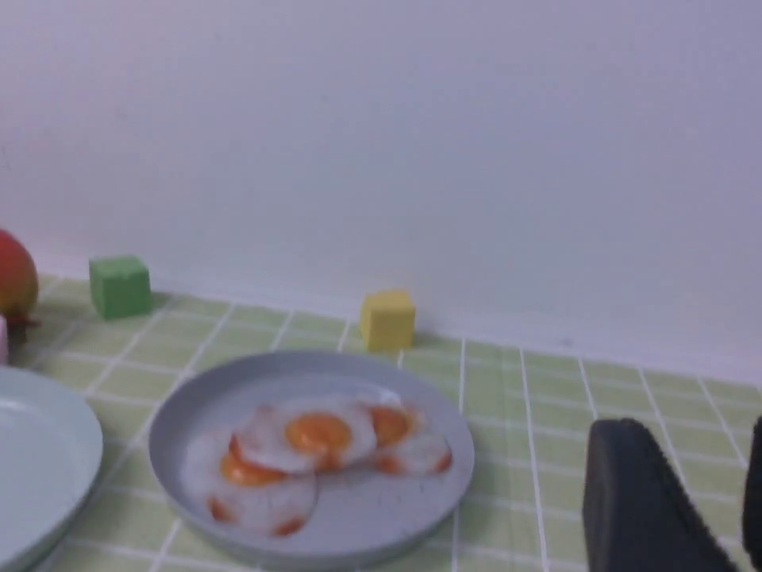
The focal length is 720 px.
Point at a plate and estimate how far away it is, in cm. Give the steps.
Pixel: (378, 513)
Endpoints: (150, 461), (474, 461)
Span in pixels = 474 - 150 = 324 px
Actual span ≈ 18.2 cm
Depth = focal length · actual span / span in pixels = 720 · 18.2 / 324 = 40.4 cm
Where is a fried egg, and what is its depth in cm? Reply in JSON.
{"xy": [254, 497], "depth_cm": 38.4}
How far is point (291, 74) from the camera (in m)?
0.533
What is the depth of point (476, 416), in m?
0.496
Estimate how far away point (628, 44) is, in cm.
50.5
